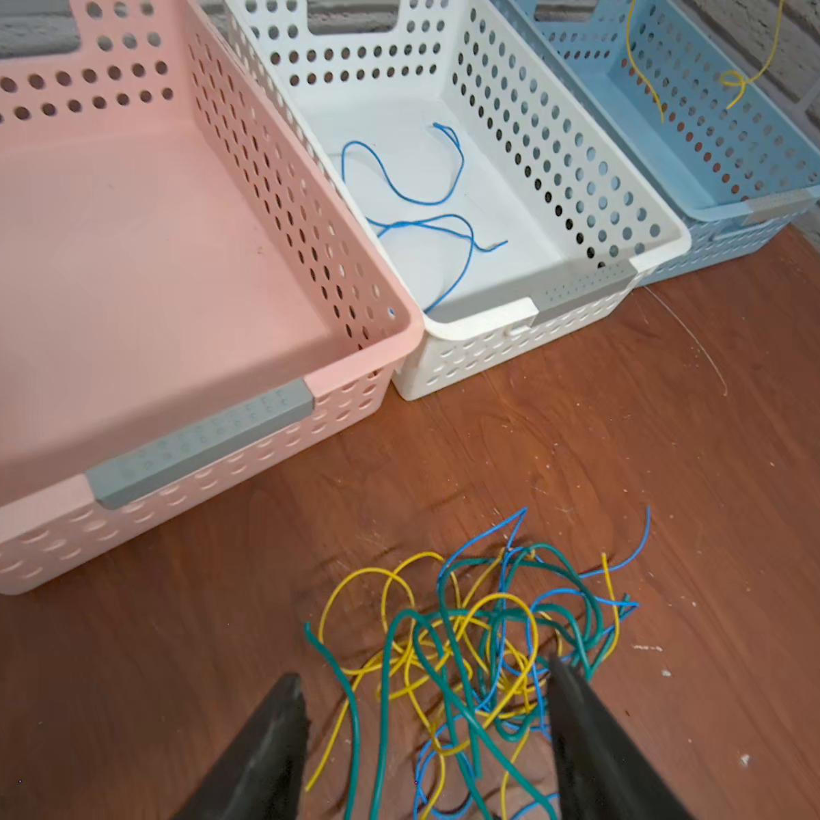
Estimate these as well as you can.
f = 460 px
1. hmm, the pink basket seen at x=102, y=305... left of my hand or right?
Left
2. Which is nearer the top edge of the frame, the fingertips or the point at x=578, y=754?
The fingertips
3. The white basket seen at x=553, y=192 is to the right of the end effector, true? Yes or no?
Yes
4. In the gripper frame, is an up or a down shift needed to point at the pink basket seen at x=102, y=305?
Up
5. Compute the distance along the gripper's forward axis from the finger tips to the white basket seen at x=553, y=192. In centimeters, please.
34.8 centimeters
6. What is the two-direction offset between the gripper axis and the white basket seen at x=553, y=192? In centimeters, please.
Right by 9.8 centimeters, then up by 7.4 centimeters
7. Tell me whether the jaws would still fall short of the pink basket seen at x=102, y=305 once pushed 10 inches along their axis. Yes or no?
No
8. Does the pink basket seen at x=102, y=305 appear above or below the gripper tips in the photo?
Above
